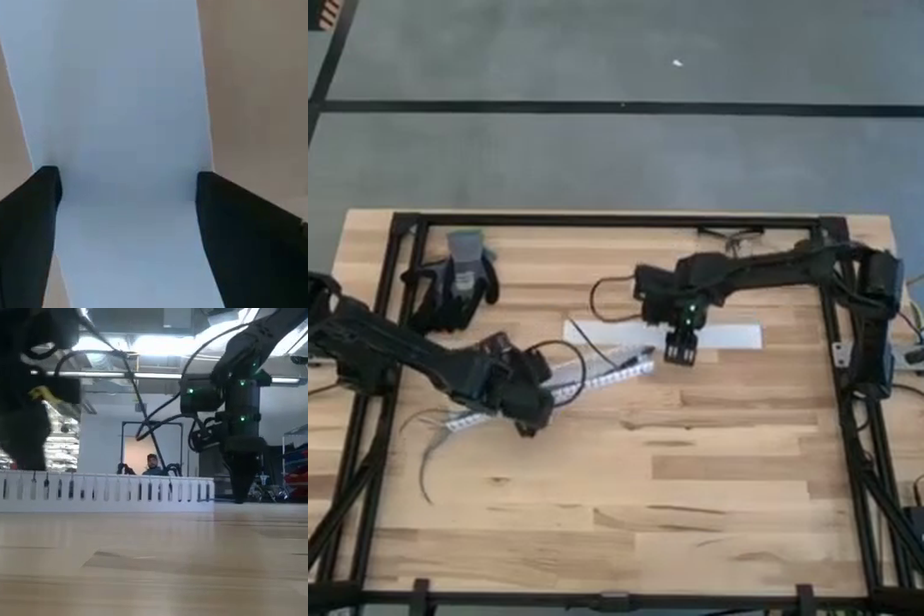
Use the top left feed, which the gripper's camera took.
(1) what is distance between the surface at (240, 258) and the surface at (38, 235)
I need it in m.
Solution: 0.043 m
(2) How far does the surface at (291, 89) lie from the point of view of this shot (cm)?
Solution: 9.5 cm
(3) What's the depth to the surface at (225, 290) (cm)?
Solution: 9.6 cm
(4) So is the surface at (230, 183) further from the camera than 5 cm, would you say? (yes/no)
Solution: yes
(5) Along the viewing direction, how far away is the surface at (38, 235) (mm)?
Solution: 79 mm
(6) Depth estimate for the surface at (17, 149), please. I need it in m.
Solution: 0.093 m
